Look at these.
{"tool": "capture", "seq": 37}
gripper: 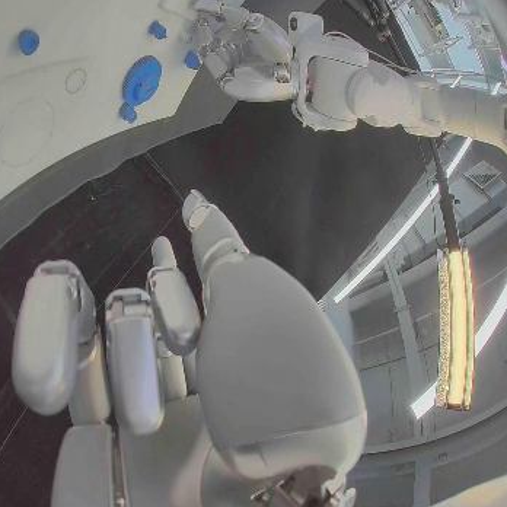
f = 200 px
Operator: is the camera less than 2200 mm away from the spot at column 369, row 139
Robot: yes
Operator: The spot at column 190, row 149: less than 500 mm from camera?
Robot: no
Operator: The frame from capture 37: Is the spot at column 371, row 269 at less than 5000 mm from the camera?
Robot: yes
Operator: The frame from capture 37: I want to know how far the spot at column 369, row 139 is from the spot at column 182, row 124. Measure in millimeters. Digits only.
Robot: 995
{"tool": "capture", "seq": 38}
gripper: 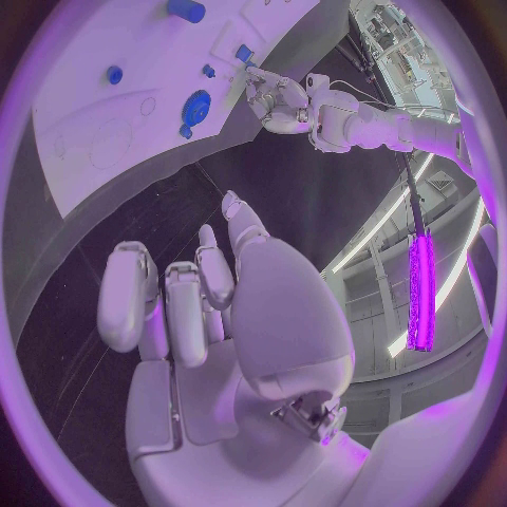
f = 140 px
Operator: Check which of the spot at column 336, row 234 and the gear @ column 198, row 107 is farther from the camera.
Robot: spot at column 336, row 234
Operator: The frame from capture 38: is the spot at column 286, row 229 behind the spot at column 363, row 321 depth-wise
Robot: no
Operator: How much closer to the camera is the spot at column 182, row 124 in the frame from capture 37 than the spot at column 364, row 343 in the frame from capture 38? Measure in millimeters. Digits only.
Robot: 1551
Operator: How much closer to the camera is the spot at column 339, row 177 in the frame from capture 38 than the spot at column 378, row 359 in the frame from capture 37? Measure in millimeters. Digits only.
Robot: 1587
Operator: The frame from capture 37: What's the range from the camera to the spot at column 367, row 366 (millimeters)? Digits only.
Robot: 2531
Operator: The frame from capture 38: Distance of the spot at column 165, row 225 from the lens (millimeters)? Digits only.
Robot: 746
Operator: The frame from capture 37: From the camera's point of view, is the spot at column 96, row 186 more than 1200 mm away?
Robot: no
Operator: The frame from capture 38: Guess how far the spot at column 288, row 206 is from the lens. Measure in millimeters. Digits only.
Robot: 1063
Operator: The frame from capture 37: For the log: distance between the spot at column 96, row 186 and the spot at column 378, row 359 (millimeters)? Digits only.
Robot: 3464
